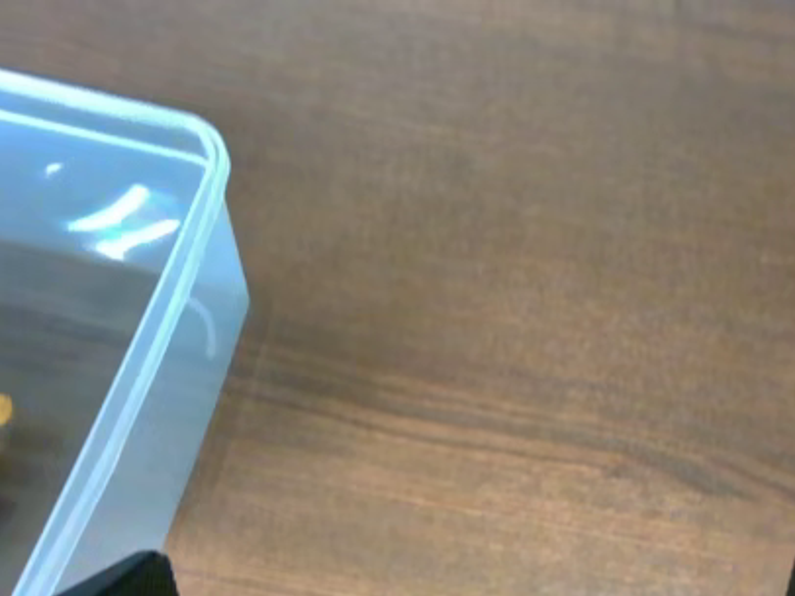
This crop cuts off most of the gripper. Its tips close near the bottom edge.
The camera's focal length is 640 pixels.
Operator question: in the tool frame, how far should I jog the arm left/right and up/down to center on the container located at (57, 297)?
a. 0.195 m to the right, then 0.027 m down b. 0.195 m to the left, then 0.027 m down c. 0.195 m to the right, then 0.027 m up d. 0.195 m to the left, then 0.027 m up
b
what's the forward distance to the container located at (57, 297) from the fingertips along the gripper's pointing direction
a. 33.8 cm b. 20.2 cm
b
